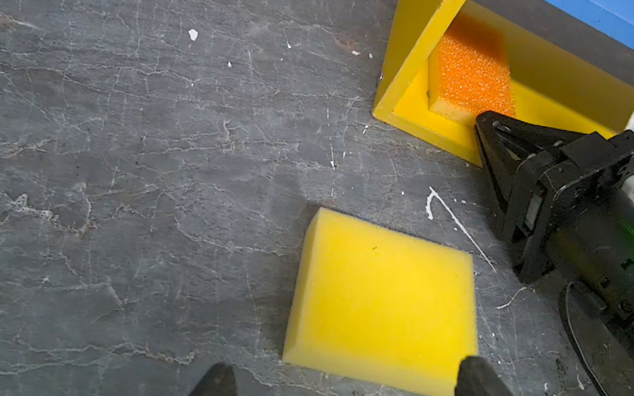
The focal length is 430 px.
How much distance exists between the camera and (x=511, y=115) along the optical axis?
331mm

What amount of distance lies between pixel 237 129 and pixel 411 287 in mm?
143

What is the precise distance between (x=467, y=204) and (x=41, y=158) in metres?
0.27

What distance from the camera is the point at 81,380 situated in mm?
201

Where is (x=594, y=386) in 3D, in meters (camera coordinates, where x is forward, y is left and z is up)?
(0.276, -0.179, -0.112)

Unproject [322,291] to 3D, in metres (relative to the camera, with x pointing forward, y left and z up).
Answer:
(0.218, -0.004, -0.042)

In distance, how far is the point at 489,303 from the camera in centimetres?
28.0

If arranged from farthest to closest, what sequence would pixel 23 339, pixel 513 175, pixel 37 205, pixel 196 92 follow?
pixel 196 92 → pixel 513 175 → pixel 37 205 → pixel 23 339

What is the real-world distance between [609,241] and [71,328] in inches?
10.63

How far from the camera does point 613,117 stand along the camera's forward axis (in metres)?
0.40

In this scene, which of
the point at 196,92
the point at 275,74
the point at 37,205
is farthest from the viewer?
the point at 275,74

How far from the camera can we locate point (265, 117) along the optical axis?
0.29 metres

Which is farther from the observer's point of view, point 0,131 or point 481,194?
point 481,194

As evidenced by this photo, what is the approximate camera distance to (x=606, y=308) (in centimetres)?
22.5

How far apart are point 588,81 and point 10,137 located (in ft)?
1.62

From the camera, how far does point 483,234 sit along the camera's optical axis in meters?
0.30

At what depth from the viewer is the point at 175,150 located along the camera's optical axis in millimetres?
262

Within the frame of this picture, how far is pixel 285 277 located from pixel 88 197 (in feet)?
0.36

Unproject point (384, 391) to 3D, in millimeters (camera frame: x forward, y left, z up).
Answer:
(237, -37, -94)

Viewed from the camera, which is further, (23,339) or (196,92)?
(196,92)

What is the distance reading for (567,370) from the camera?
27.6 cm

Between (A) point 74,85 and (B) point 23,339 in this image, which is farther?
(A) point 74,85

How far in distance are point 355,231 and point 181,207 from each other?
9.8 centimetres
